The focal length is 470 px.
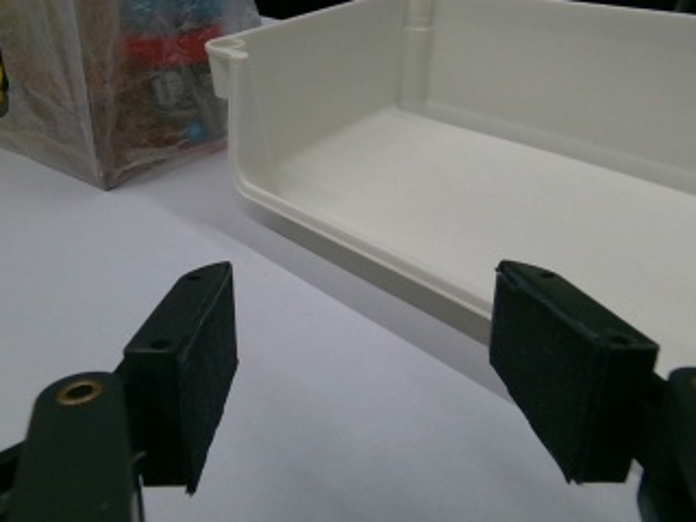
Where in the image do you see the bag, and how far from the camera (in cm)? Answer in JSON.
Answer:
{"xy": [81, 98], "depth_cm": 24.4}

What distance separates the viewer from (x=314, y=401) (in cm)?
16.7

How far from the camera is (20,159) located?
305 millimetres

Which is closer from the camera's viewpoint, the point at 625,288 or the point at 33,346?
the point at 33,346

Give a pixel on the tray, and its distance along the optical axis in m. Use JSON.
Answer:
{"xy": [516, 185], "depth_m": 0.279}

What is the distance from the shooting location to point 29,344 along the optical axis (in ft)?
0.607

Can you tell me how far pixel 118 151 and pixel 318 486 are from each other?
0.219 meters

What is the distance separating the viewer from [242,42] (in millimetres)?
233

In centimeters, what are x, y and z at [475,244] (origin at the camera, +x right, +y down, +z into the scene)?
(6.2, -0.8, 23.4)

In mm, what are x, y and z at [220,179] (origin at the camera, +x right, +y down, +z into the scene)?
(-79, -50, 289)

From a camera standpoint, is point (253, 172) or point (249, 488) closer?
point (249, 488)

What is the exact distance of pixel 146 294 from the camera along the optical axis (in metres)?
0.208

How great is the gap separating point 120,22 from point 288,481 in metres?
0.236

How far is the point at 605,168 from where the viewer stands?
12.08 inches

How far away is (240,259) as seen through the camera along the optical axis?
0.227 metres

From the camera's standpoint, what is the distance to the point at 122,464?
0.052 metres

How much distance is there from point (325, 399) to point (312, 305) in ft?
0.155

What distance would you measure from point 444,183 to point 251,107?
0.119m
